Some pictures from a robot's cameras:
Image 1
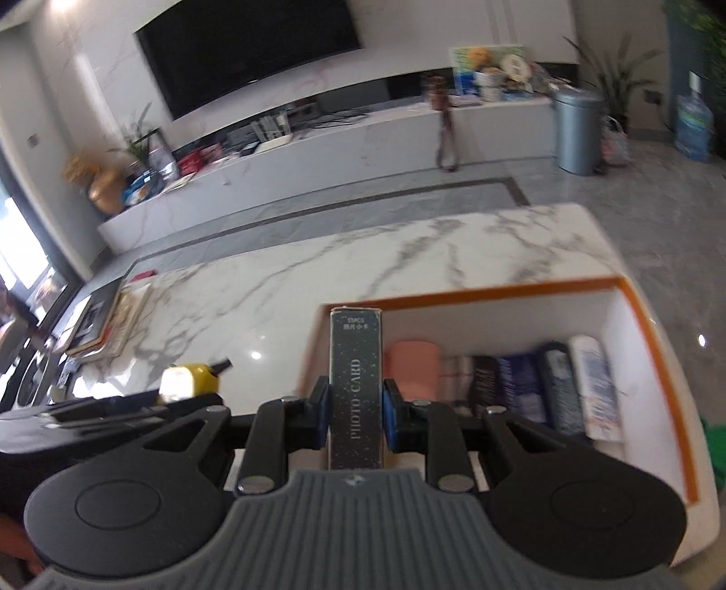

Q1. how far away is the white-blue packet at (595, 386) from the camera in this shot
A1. Around 26.6 centimeters.

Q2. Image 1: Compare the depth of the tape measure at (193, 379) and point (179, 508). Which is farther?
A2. The tape measure at (193, 379).

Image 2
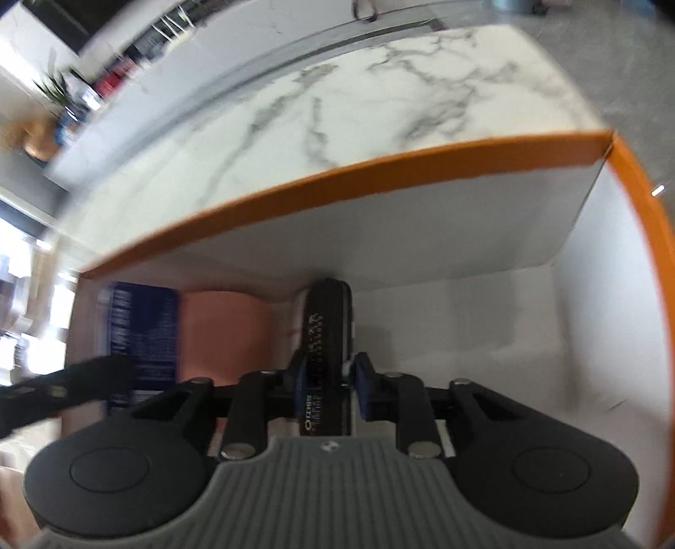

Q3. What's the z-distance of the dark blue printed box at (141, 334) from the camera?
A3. Around 13.5 centimeters.

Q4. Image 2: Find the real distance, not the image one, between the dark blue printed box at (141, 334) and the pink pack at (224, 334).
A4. Around 5.4 centimeters.

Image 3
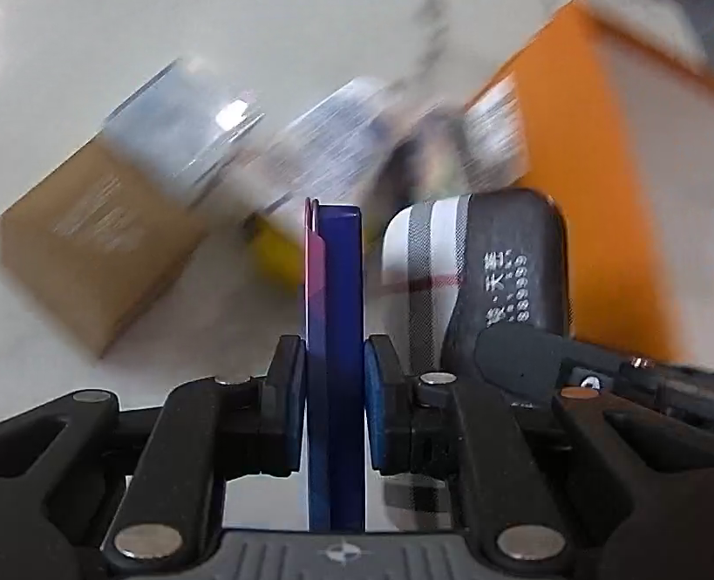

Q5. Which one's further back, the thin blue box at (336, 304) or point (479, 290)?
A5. Point (479, 290).

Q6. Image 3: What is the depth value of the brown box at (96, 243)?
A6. Around 21.8 centimeters.

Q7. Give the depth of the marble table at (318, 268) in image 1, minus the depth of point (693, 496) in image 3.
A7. 51.6 centimeters.

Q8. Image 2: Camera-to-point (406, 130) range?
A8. Around 24.5 centimeters.

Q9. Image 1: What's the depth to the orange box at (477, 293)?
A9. Around 29.2 centimeters.

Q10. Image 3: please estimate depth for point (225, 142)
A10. Around 25.9 centimeters.

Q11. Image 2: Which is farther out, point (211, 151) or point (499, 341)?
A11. Point (211, 151).

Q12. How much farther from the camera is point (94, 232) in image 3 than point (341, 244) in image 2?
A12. 7.4 centimeters.

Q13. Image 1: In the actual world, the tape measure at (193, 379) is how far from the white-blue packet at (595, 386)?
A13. Around 34.1 centimeters.

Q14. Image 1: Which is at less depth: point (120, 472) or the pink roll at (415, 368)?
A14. Point (120, 472).

